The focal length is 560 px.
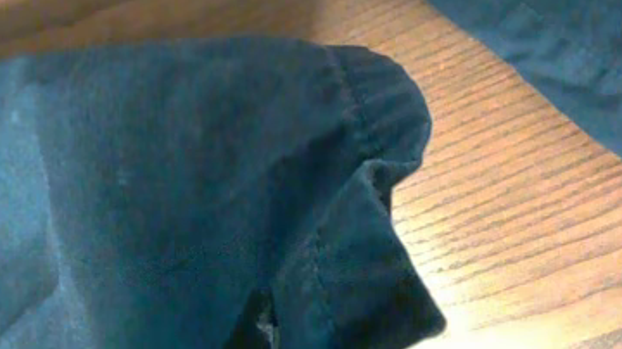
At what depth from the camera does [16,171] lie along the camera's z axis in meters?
0.217

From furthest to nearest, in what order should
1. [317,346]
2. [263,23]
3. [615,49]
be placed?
[263,23]
[615,49]
[317,346]

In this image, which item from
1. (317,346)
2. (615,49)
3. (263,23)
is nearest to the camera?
(317,346)

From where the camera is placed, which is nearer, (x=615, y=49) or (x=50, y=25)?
(x=615, y=49)

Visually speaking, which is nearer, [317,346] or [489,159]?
[317,346]

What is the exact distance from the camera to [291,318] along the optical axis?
85 millimetres

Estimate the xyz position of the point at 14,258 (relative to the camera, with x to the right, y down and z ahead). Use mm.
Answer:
(-124, 35, 232)

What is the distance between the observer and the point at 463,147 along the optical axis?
9.04 inches

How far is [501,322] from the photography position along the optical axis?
23.9cm

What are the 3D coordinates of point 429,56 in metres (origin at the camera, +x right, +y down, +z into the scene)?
(0.047, -0.048, 0.225)

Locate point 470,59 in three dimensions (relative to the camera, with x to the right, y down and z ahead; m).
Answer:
(0.064, -0.046, 0.224)

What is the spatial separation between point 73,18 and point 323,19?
4.25 inches

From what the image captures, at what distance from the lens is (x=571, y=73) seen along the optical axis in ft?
0.681

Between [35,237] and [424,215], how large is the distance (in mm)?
159

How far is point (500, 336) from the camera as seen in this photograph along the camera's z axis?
9.46 inches

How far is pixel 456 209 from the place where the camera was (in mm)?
234

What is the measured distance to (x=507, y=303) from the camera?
0.238 m

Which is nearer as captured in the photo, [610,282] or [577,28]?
[577,28]

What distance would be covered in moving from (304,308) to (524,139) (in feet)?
0.551

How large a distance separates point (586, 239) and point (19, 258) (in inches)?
9.12

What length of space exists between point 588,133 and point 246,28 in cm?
13.7

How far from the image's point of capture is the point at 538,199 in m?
0.231
